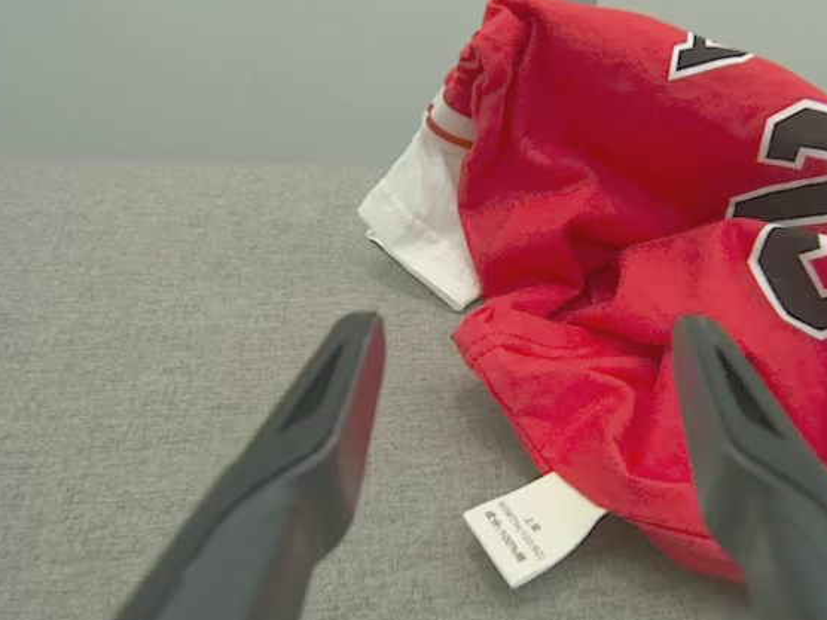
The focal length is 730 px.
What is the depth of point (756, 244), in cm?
23.8
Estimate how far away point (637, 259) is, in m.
0.26
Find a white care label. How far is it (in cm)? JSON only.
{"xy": [530, 527], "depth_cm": 19.5}
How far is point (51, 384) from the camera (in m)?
0.24
